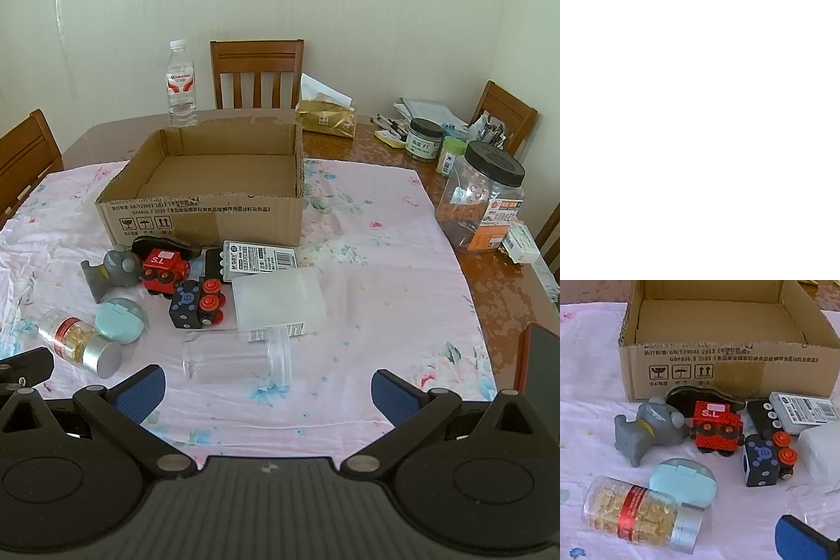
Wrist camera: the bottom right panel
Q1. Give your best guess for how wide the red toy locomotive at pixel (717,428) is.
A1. 1.9 in.

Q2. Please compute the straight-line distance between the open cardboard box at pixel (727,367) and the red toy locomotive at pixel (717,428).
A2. 2.8 in.

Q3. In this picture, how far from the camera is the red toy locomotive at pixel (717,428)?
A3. 13.2 in.

